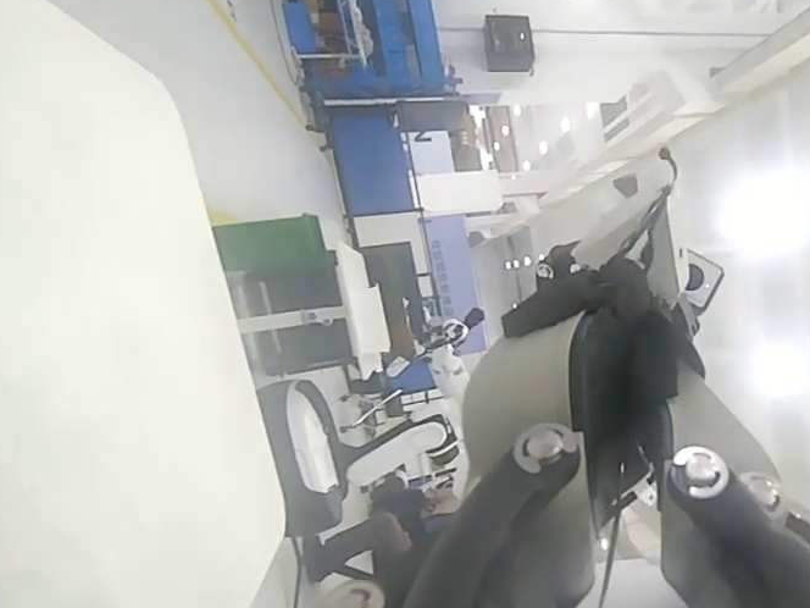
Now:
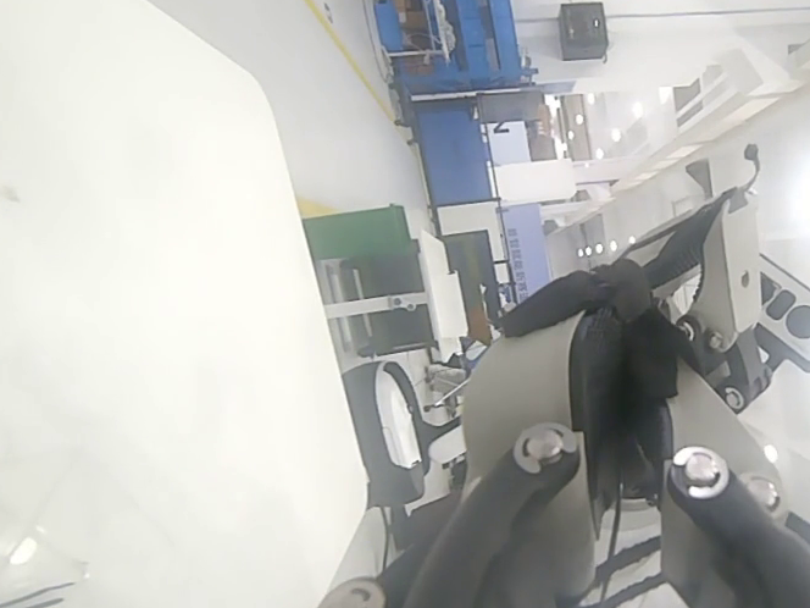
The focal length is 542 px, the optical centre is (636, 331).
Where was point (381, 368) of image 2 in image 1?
[292, 387]
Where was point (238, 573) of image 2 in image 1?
[153, 601]
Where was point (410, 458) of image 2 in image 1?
[326, 482]
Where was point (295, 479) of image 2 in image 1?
[212, 501]
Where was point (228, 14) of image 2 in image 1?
[117, 5]
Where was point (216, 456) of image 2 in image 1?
[129, 478]
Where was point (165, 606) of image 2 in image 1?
out of view
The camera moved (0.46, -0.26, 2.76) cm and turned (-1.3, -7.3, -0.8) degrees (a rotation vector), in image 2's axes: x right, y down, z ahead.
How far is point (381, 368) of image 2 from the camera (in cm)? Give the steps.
Match in image 1: (292, 387)
Lens distortion: small
With the camera's turn undone = (292, 387) rotated by (1.3, 7.3, 0.8) degrees = (382, 367)
Disparity in x = 382 − 381 = 1 px, too small to triangulate
Depth by eye ≈ 248.6 cm
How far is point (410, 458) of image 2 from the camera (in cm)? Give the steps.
Match in image 1: (326, 482)
Lens distortion: small
With the camera's turn undone = (326, 482) rotated by (1.3, 7.3, 0.8) degrees = (411, 457)
Disparity in x = 411 − 410 = 1 px, too small to triangulate
Depth by eye ≈ 268.0 cm
